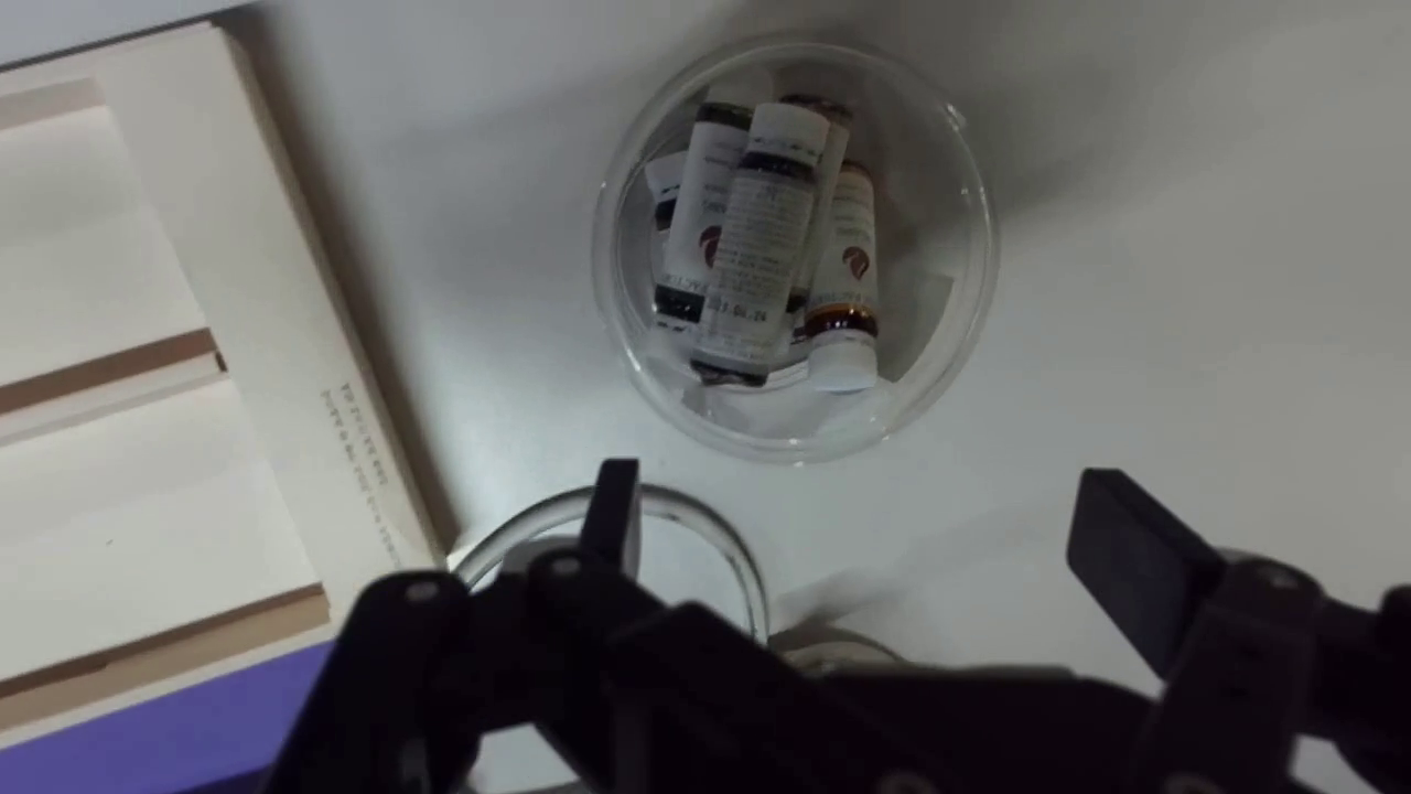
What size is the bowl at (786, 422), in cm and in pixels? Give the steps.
Physical size ≈ 14.8 cm
Opposite edges: (726, 47), (858, 448)
Size in the image = √((858 − 726)² + (448 − 47)²) = 422 px
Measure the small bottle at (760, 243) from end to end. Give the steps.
Physical size ≈ 7.9 cm
Opposite edges: (729, 381), (793, 105)
Size in the image = √((793 − 729)² + (381 − 105)²) = 283 px
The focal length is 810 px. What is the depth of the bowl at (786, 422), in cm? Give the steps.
Depth = focal length × physical size ÷ size in the image = 810 × 14.8 ÷ 422 = 28.4 cm
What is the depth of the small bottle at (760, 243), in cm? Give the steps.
Depth = focal length × physical size ÷ size in the image = 810 × 7.9 ÷ 283 = 22.6 cm
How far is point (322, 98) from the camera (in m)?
0.260
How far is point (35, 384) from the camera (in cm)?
25.4
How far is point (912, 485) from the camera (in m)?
0.327
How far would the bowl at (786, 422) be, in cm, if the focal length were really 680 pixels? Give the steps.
Depth = focal length × physical size ÷ size in the image = 680 × 14.8 ÷ 422 = 23.8 cm
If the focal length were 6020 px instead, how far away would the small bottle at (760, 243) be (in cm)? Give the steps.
Depth = focal length × physical size ÷ size in the image = 6020 × 7.9 ÷ 283 = 168.0 cm
